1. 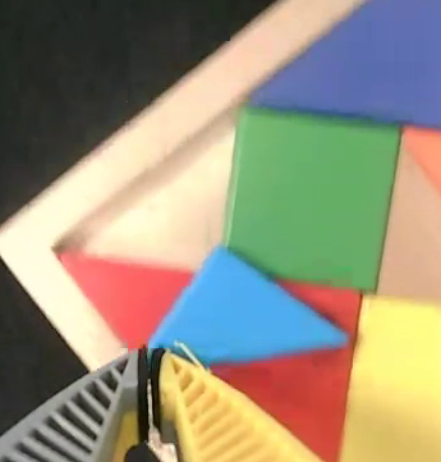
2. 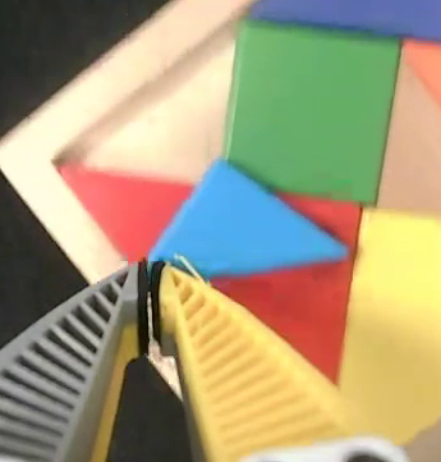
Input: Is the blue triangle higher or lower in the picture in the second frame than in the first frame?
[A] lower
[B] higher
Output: B
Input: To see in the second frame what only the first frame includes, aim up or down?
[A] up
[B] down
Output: A
